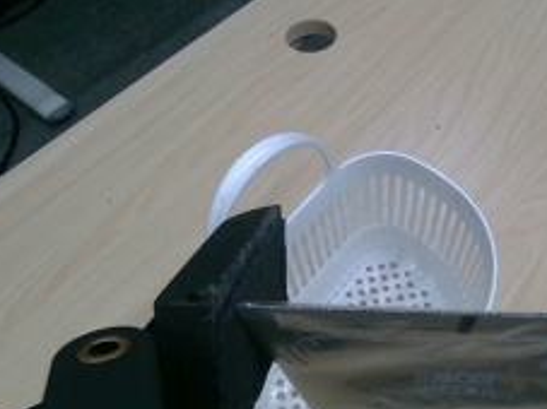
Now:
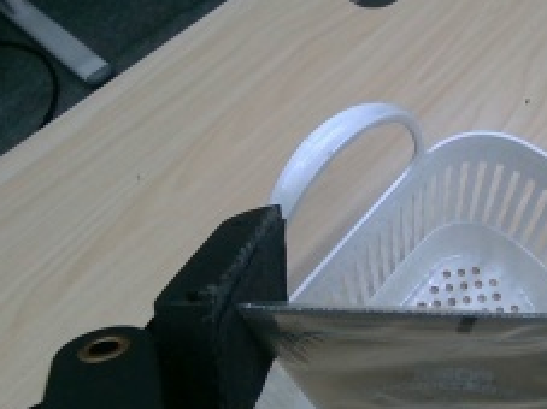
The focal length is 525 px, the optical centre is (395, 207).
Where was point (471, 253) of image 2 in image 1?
[389, 251]
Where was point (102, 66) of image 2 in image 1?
[62, 104]
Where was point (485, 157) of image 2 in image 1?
[386, 172]
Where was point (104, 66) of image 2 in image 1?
[65, 104]
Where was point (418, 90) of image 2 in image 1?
[348, 120]
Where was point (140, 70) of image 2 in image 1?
[108, 110]
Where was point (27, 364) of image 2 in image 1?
[17, 359]
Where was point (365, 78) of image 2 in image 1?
[303, 112]
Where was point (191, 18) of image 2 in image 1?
[150, 55]
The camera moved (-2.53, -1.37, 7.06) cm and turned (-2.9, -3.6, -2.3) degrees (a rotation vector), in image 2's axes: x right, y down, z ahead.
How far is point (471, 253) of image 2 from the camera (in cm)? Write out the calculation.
In image 1: (389, 251)
Lens distortion: small
Corrected for the turn = (389, 251) rotated by (2.9, 3.6, 2.3) degrees = (421, 225)
Disparity in x = 421 − 471 = -50 px
Pixels from centre = 421 − 395 = 26 px
Depth = (focal length × move right − pixels from centre × move ahead) / disparity = (525 × (-2.53) − 26 × 7.06) / (-50) = (-1328.25 − 183.56) / (-50) = -1511.81 / (-50) = 30.2 cm
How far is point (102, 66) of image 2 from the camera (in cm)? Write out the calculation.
In image 1: (62, 104)
Lens distortion: small
Corrected for the turn = (62, 104) rotated by (2.9, 3.6, 2.3) degrees = (108, 68)
Disparity in x = 108 − 102 = 6 px, too small to triangulate
Depth ≈ 123.0 cm
